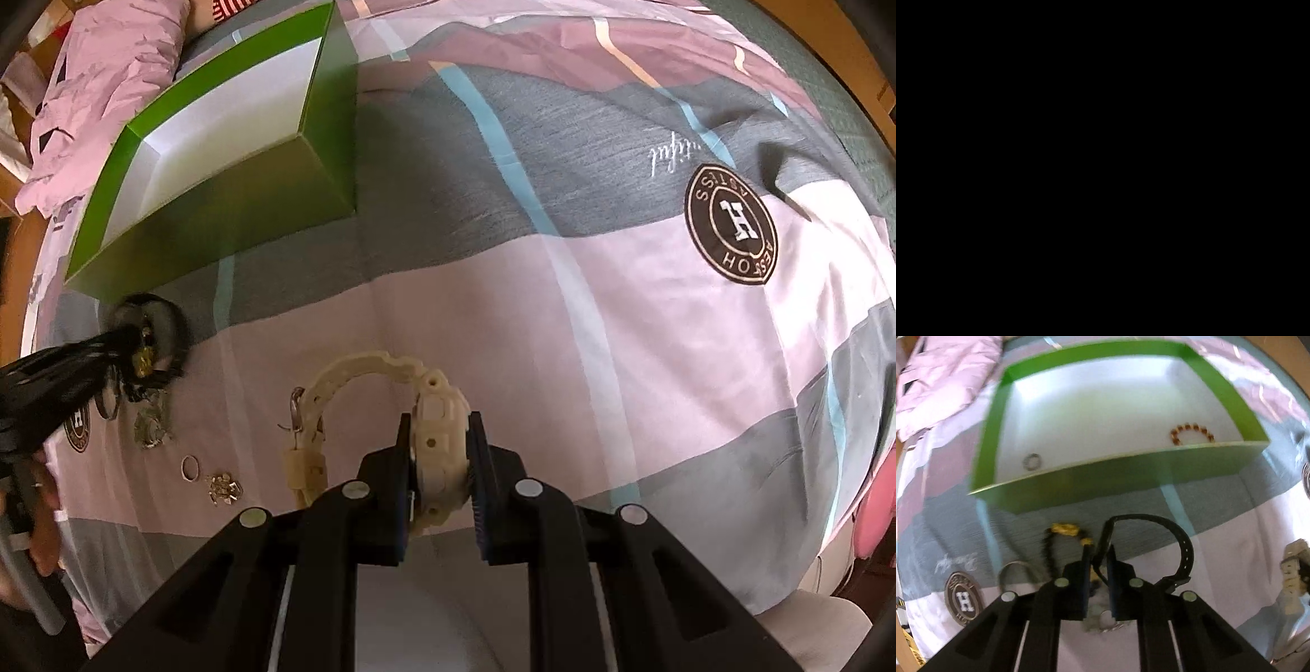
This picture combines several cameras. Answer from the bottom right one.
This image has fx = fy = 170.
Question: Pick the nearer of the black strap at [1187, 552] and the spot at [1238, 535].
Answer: the black strap at [1187, 552]

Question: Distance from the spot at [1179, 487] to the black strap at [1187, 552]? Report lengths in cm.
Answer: 7.3 centimeters

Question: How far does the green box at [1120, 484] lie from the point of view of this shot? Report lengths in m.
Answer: 0.144 meters

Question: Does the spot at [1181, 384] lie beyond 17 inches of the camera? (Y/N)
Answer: N

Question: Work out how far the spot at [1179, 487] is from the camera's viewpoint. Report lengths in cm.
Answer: 16.9 centimeters

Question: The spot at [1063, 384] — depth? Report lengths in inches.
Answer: 8.5 inches

